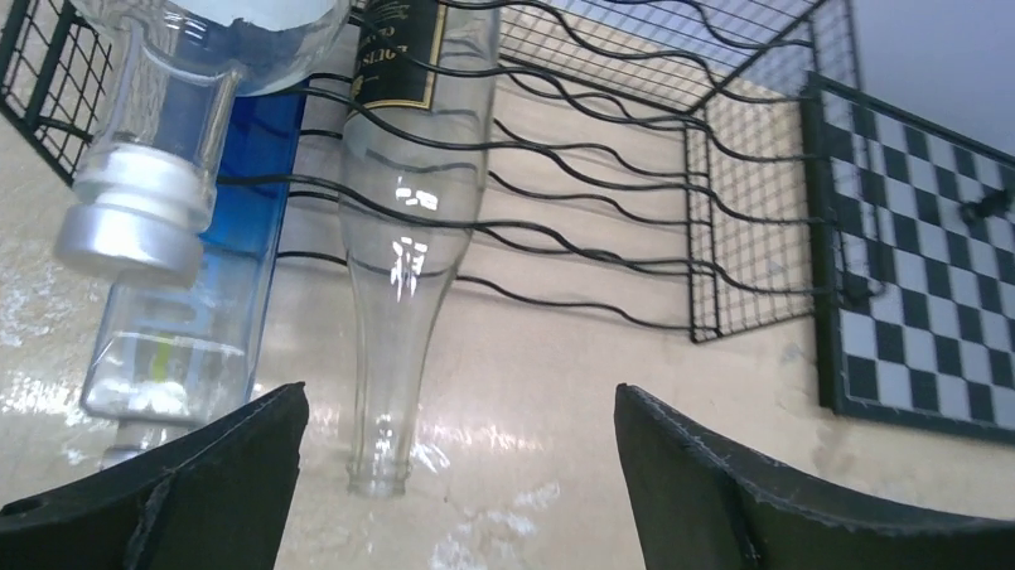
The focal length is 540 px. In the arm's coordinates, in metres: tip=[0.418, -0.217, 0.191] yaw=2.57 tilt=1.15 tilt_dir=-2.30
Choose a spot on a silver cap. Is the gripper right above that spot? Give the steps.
Silver cap: at (121, 246)
Where the gripper would land: (383, 424)
Gap right in the picture ≈ -0.087 m
Gap up in the picture ≈ 0.034 m
Picture right, in the arm's axes = (cos(yaw), sin(yaw)) = (cos(2.57), sin(2.57)) = (-0.841, 0.541)
Picture up, in the arm's axes = (-sin(yaw), cos(yaw)) = (-0.541, -0.841)
Move = gap right · picture right + gap up · picture up = -0.087 · (-0.841, 0.541) + 0.034 · (-0.541, -0.841) = (0.055, -0.076) m
Target = tip + move = (0.418, -0.217) + (0.055, -0.076) = (0.473, -0.293) m
Length of the move = √(0.055² + (-0.076)²) = 0.094 m
Lined up (within 0.02 m)? 0.094 ≥ 0.02, so no
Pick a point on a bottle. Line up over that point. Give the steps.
Bottle: at (419, 179)
Where the gripper would land: (383, 424)
Gap right in the picture ≈ 0.008 m
Gap up in the picture ≈ 0.121 m
Picture right, in the arm's axes = (cos(yaw), sin(yaw)) = (cos(2.57), sin(2.57)) = (-0.841, 0.541)
Picture up, in the arm's axes = (-sin(yaw), cos(yaw)) = (-0.541, -0.841)
Move = gap right · picture right + gap up · picture up = 0.008 · (-0.841, 0.541) + 0.121 · (-0.541, -0.841) = (-0.072, -0.097) m
Target = tip + move = (0.418, -0.217) + (-0.072, -0.097) = (0.346, -0.314) m
Length of the move = √((-0.072)² + (-0.097)²) = 0.121 m
Lined up to begin with (within 0.02 m)? 0.121 ≥ 0.02, so no
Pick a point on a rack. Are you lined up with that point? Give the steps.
Rack: at (697, 68)
Where the gripper would land: (383, 424)
Gap right in the picture ≈ 0.260 m
Gap up in the picture ≈ 0.310 m
Picture right, in the arm's axes = (cos(yaw), sin(yaw)) = (cos(2.57), sin(2.57)) = (-0.841, 0.541)
Picture up, in the arm's axes = (-sin(yaw), cos(yaw)) = (-0.541, -0.841)
Move = gap right · picture right + gap up · picture up = 0.260 · (-0.841, 0.541) + 0.310 · (-0.541, -0.841) = (-0.386, -0.120) m
Target = tip + move = (0.418, -0.217) + (-0.386, -0.120) = (0.032, -0.337) m
Length of the move = √((-0.386)² + (-0.120)²) = 0.404 m
Lined up (within 0.02 m)? 0.404 ≥ 0.02, so no
